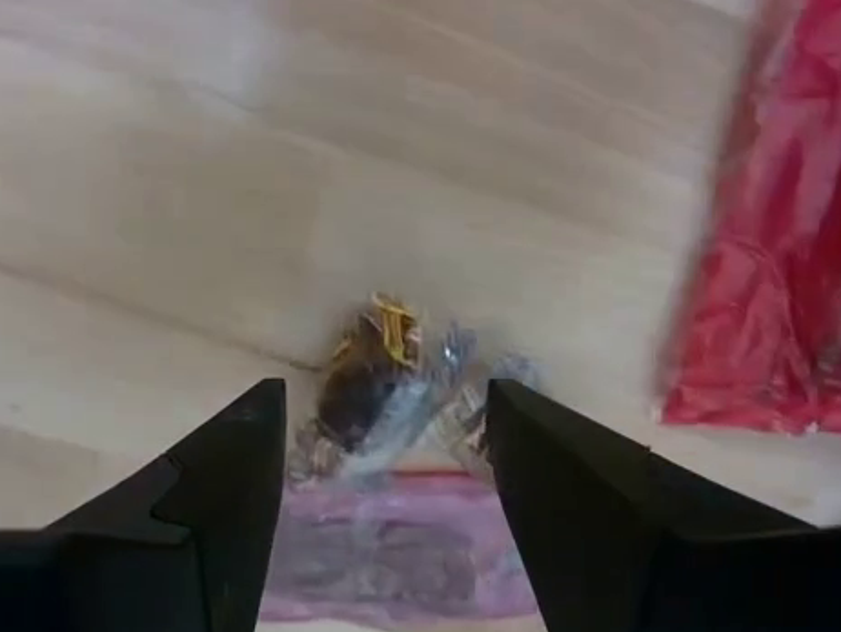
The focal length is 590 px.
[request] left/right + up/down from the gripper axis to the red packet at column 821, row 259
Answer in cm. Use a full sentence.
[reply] The alignment correction needed for the red packet at column 821, row 259 in the tool frame is 8.6 cm right and 2.4 cm up.
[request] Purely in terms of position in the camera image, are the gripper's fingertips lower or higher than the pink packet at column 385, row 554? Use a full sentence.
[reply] The gripper's fingertips are higher in the camera image.
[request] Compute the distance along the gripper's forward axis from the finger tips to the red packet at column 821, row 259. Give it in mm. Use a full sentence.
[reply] The axial distance from the jaws to the red packet at column 821, row 259 is 19 mm.
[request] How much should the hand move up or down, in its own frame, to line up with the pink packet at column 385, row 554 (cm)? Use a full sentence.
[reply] For the arm to point straight at the pink packet at column 385, row 554, its up/down shift in the gripper's own frame is 6.3 cm down.
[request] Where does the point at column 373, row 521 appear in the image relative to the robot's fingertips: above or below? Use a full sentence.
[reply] In the image, the point at column 373, row 521 is below the robot's fingertips.
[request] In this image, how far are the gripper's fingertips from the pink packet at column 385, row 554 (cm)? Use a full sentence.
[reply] The separation between the fingertips and the pink packet at column 385, row 554 measures 7.1 cm.
